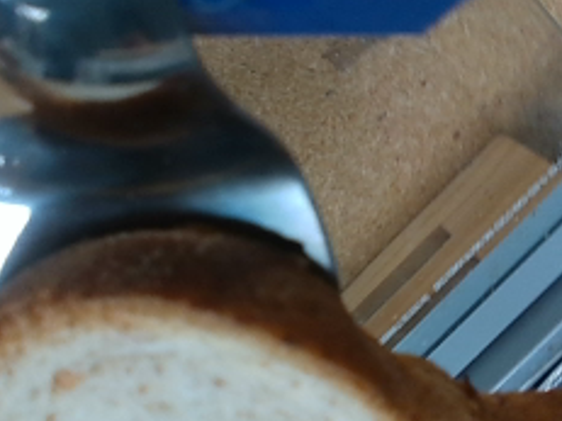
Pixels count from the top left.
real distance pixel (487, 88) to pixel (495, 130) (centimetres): 1.8
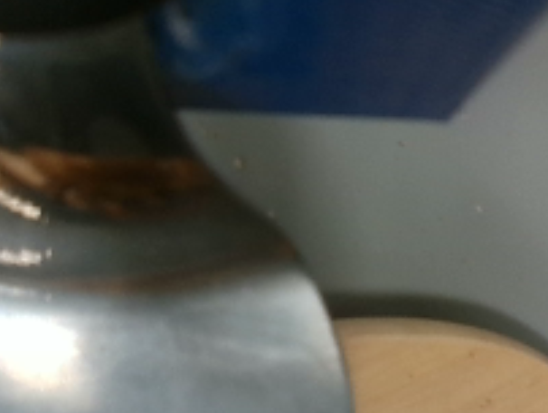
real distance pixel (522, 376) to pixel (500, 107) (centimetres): 4.7
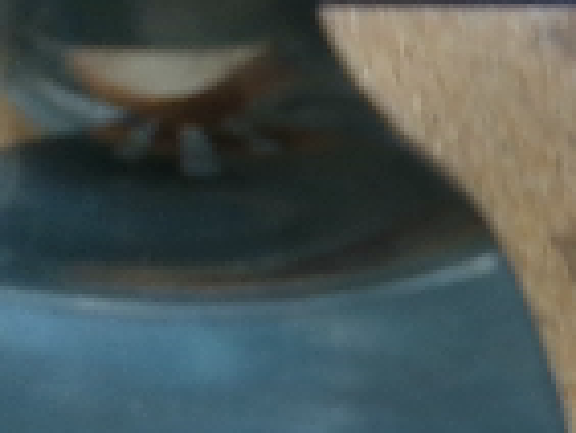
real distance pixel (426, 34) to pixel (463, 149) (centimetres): 2.1
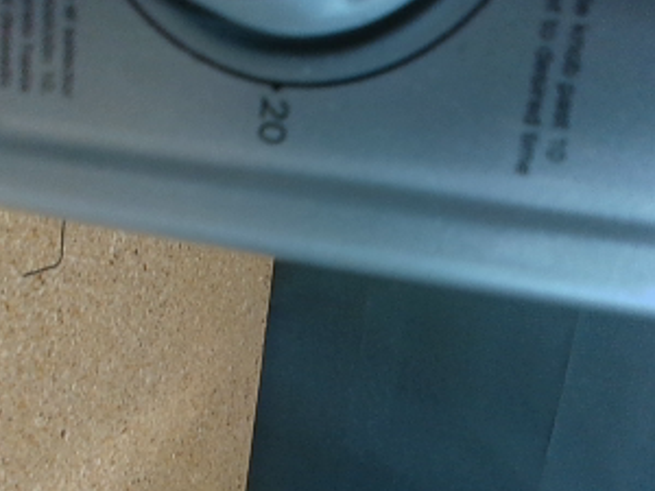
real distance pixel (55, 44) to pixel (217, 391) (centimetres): 34.0
